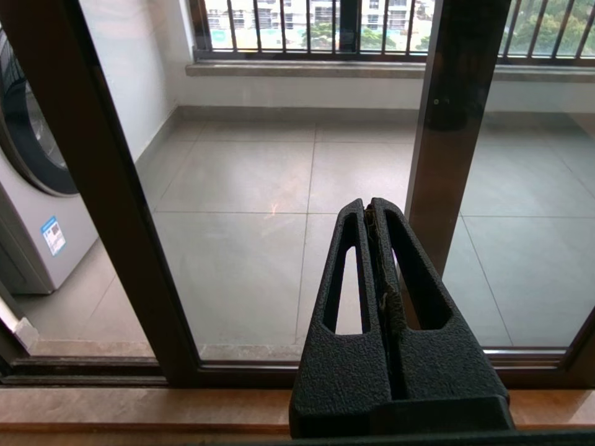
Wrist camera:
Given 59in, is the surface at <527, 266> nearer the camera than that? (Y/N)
Y

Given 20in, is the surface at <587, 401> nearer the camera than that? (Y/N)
N

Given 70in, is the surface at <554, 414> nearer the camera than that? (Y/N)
Y

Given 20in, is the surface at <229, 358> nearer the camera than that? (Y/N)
N

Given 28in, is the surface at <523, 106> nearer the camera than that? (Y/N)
Y

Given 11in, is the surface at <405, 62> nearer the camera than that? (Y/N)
N

